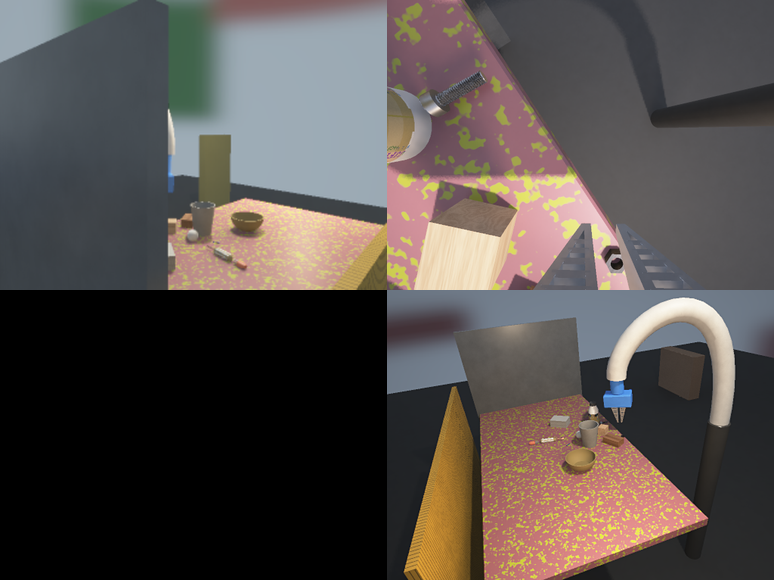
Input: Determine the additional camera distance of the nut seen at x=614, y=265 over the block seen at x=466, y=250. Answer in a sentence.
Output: The depth of the nut seen at x=614, y=265 minus the depth of the block seen at x=466, y=250 comes out to 3.9 centimeters.
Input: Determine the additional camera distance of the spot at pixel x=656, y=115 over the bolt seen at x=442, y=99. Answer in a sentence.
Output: The depth of the spot at pixel x=656, y=115 minus the depth of the bolt seen at x=442, y=99 comes out to 80.9 centimeters.
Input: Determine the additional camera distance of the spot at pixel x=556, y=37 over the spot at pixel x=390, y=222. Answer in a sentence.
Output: The depth of the spot at pixel x=556, y=37 minus the depth of the spot at pixel x=390, y=222 comes out to 81.5 centimeters.
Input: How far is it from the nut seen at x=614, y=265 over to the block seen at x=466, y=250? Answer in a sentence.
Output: distance from the nut seen at x=614, y=265 to the block seen at x=466, y=250 is roughly 9.3 centimeters
